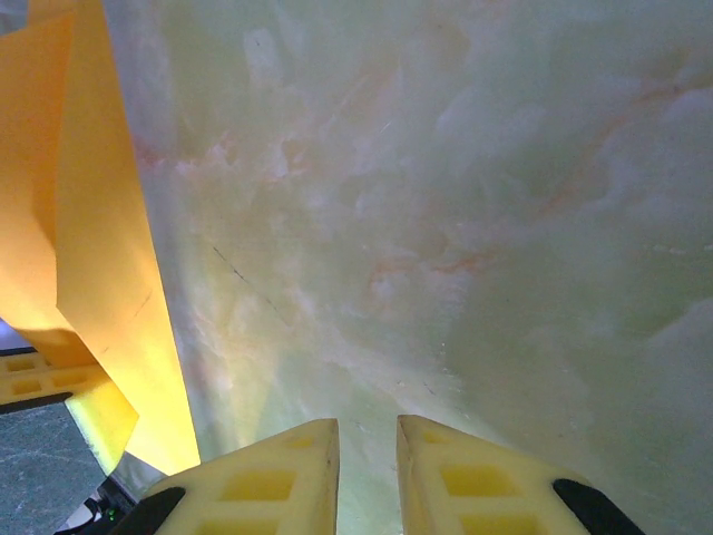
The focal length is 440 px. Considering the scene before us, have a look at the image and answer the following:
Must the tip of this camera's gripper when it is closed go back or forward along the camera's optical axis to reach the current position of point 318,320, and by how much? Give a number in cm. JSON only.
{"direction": "forward", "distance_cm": 3.4}

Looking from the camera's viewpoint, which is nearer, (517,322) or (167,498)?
(167,498)

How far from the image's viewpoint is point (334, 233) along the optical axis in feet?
0.364

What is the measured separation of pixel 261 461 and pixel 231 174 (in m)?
0.091

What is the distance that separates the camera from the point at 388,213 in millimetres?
97

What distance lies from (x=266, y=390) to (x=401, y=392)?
68 millimetres

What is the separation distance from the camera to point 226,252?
151 millimetres

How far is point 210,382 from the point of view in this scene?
0.196 meters

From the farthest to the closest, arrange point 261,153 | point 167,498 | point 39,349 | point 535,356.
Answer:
point 39,349
point 261,153
point 535,356
point 167,498

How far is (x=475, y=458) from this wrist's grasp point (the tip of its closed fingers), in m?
0.028

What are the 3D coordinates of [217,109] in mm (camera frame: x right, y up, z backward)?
(-43, 48, -129)

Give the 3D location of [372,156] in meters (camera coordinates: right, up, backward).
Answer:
(0.003, 0.025, -0.095)

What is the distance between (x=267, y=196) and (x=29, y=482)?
117 mm

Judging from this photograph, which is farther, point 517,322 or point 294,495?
point 517,322

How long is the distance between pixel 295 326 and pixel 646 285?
9.6 centimetres

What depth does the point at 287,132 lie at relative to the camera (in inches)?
4.39

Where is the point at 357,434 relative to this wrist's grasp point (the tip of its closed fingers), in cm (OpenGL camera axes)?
(-0.3, -1.3, -3.7)

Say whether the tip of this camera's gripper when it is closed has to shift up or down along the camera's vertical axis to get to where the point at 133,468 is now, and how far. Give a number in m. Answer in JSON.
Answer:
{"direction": "down", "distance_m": 0.139}

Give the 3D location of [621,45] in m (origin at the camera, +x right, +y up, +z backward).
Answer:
(0.037, 0.031, -0.060)

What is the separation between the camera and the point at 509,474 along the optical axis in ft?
0.220

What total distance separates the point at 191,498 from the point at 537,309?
2.56 inches

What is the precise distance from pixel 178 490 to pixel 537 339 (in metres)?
0.066

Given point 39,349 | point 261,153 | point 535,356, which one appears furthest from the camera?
point 39,349

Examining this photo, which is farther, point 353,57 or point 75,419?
point 75,419

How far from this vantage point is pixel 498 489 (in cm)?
7.0

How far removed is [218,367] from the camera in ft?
0.604

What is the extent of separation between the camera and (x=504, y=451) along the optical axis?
7.3 centimetres
